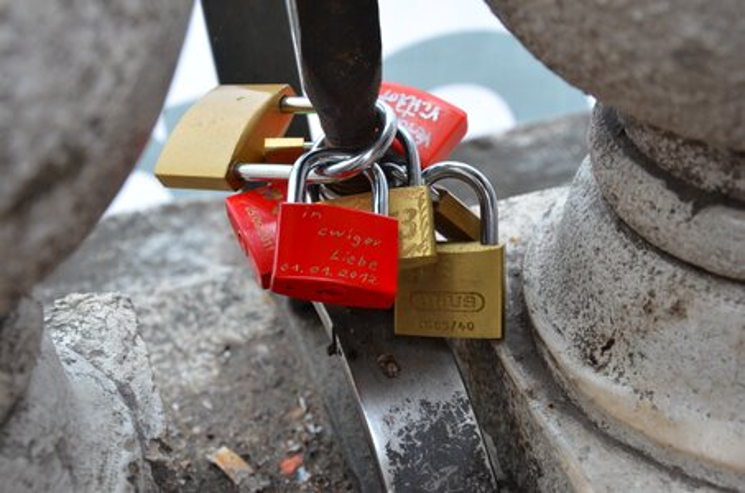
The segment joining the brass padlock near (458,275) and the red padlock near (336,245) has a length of 2.3 inches.
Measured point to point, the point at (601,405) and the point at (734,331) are 2.2 inches apart.
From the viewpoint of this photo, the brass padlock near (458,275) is 20.8 inches away.
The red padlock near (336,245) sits 19.3 inches from the camera.
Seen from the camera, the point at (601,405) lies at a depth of 19.4 inches.
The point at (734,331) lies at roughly 18.2 inches from the camera.
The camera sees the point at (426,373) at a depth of 21.3 inches.
